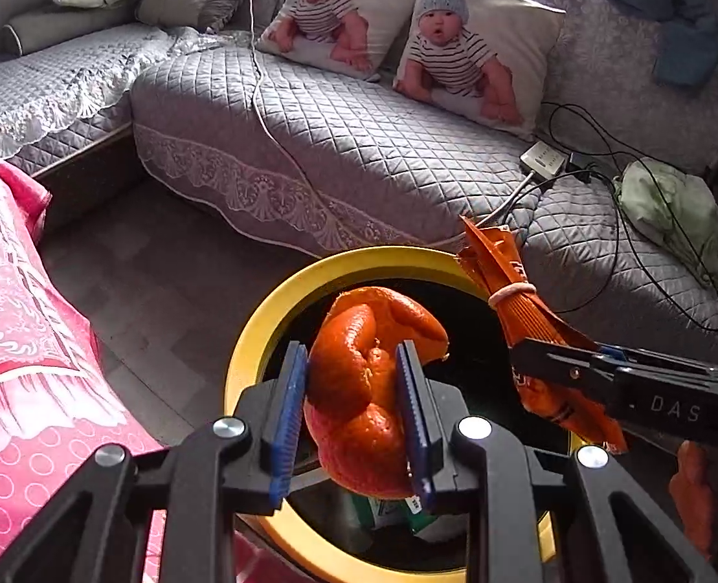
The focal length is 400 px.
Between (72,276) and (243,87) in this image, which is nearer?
(243,87)

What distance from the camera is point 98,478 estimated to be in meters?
0.06

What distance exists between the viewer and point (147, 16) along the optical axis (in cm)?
113.3

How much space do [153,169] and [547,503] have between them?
1.11m

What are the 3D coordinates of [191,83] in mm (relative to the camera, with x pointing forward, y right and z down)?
(744, -376, -458)

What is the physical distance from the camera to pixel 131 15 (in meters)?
1.18

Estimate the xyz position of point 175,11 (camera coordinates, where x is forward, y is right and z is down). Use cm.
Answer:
(106.1, -66.9, -99.5)

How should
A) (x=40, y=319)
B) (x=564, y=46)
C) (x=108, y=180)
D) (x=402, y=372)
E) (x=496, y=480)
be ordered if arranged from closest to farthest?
(x=496, y=480) → (x=402, y=372) → (x=40, y=319) → (x=564, y=46) → (x=108, y=180)

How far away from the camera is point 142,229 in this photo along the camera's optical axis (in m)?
1.02

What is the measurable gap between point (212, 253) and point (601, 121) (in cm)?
111.6

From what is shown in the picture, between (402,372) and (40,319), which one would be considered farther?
(40,319)

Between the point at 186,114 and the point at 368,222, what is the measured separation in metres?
0.48

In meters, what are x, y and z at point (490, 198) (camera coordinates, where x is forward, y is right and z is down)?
(0.612, 0.215, -0.149)

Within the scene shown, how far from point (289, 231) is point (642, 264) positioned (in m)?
0.68

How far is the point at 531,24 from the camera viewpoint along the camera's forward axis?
2.456ft

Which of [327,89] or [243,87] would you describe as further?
[327,89]

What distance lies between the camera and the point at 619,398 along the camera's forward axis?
0.12m

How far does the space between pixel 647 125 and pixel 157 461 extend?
1.19 metres

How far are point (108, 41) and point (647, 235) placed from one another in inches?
65.47

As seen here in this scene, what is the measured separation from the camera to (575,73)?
848 mm

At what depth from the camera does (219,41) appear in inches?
39.39

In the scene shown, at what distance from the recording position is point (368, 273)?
0.32 metres

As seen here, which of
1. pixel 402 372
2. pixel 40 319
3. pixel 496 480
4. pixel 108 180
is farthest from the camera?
pixel 108 180
